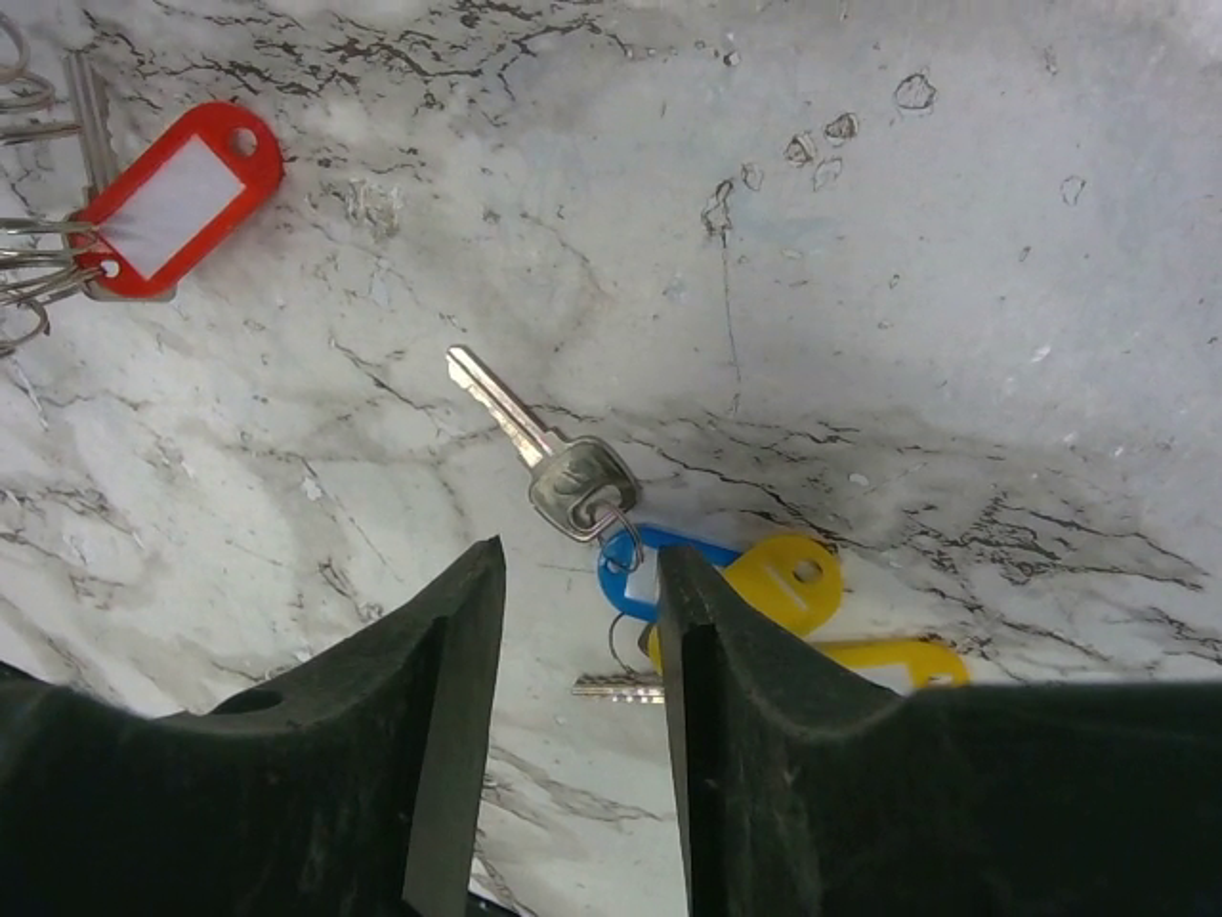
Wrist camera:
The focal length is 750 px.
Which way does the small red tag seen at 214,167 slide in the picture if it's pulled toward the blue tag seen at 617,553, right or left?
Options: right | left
right

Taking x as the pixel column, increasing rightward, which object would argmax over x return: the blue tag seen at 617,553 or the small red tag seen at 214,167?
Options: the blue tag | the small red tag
the blue tag

